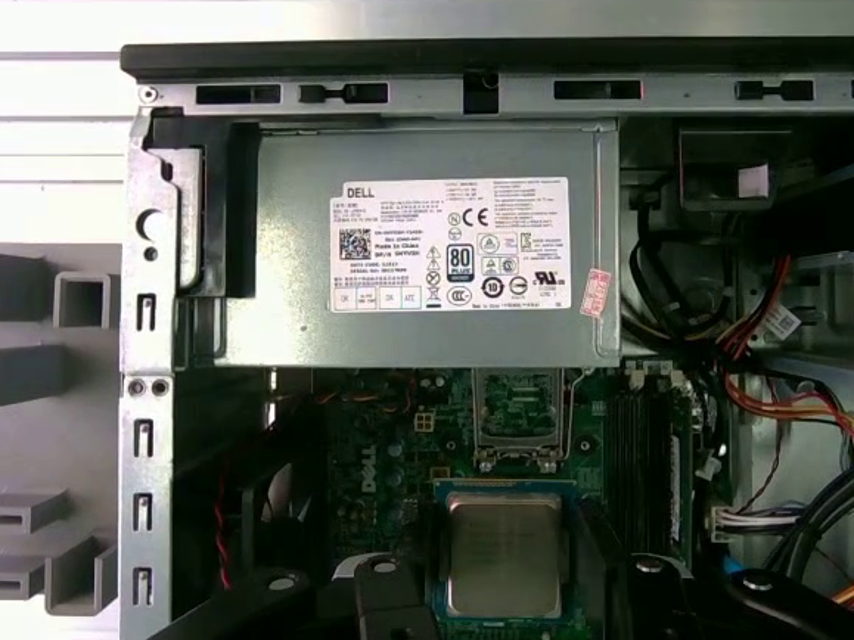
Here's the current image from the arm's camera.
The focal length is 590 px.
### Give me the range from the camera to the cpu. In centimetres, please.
15cm

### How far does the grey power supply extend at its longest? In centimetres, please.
12cm

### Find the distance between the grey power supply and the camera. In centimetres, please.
19cm

